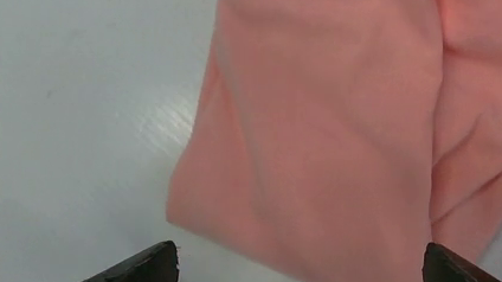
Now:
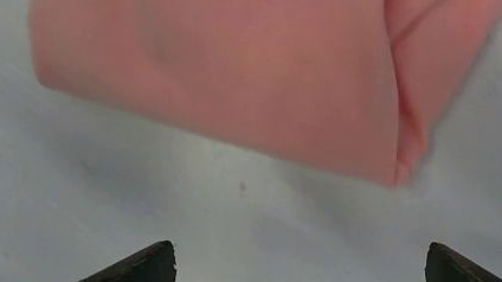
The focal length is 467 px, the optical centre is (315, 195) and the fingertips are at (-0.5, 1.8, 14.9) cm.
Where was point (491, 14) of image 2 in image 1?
out of view
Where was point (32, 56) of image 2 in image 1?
[167, 201]
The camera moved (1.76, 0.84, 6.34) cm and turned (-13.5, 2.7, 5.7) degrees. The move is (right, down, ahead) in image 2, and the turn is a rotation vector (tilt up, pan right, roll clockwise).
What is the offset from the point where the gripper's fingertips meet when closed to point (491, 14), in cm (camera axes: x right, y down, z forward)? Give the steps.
Same point in image 1: out of view, so can't triangulate
Depth by eye ≈ 16.0 cm
Right of the camera = (x - centre x) · depth / focal length = (491 - 315) · 16.0 / 467 = 6.0 cm
Down from the camera = (y - centre y) · depth / focal length = (14 - 195) · 16.0 / 467 = -6.2 cm
From the fingertips = (right, down, depth) - fingertips = (6.0, -6.2, 16.0) - (-0.5, 1.8, 14.9) = (6.5, -8.0, 1.1) cm
Is that point where the fingertips would close? no
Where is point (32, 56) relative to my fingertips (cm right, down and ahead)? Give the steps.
Same point in image 1: (167, 201)
Lens distortion: small
With the camera's turn undone = (167, 201) rotated by (13.5, -2.7, -5.7) degrees = (135, 105)
Parallax in x = 135 - 32 = 103 px
Pixels from centre = 135 - 315 = -180 px
Depth = (focal length · move right - pixels from centre · move ahead) / parallax = (467 · 1.76 - (-180) · 6.34) / 103 = (821.92 - (-1141.2)) / 103 = 1963.12 / 103 = 19.1 cm
Right of the camera ≈ -11.8 cm
Down from the camera ≈ -5.7 cm
From the fingertips = (right, down, depth) - fingertips = (-11.8, -5.7, 19.1) - (-0.5, 1.8, 14.9) = (-11.3, -7.5, 4.2) cm
Is that point where the fingertips would close? no
